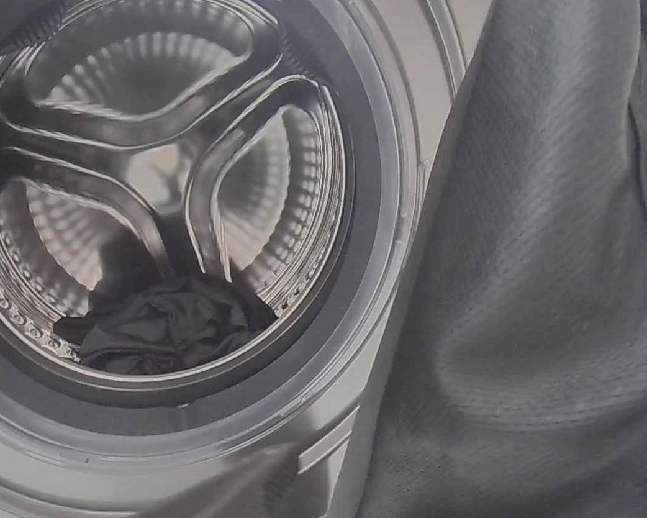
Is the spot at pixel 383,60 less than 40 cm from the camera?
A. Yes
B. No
A
